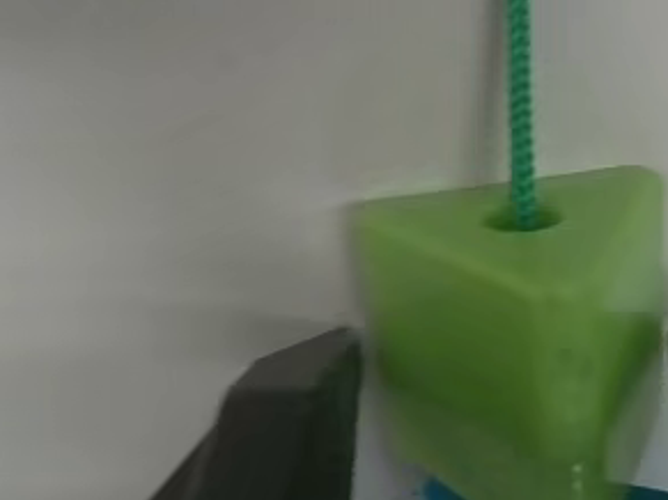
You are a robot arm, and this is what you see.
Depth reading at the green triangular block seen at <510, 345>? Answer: 8.1 centimeters
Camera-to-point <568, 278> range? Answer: 7.8 centimeters
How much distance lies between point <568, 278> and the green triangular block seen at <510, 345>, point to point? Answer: 0.8 centimeters
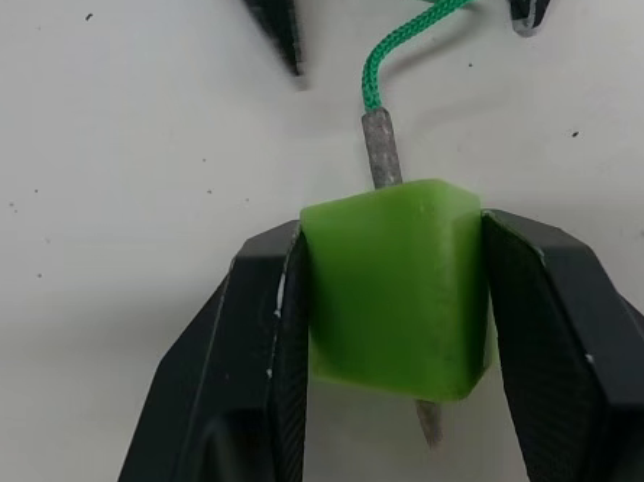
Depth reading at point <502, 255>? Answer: 8.2 centimeters
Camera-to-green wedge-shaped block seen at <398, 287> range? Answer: 8.1 centimeters
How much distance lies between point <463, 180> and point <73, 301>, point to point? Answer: 7.2 centimeters
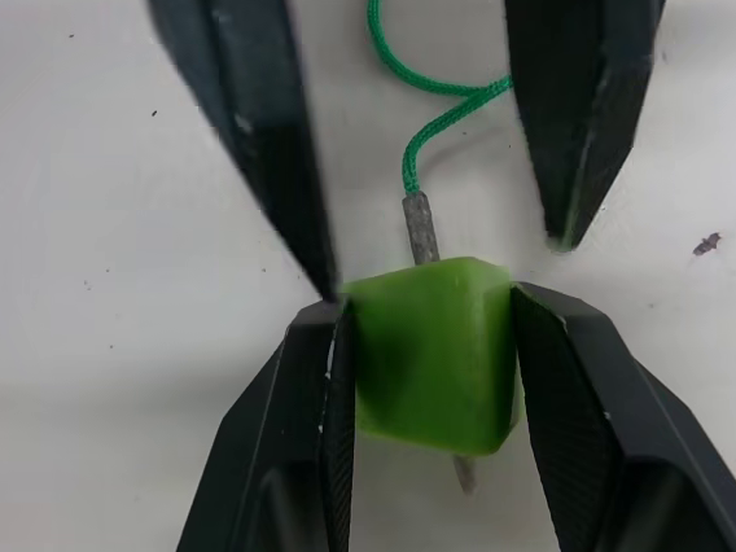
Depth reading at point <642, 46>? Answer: 6.2 centimeters
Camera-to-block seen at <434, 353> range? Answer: 8.1 centimeters
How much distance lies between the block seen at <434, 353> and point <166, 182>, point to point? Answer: 6.8 centimeters
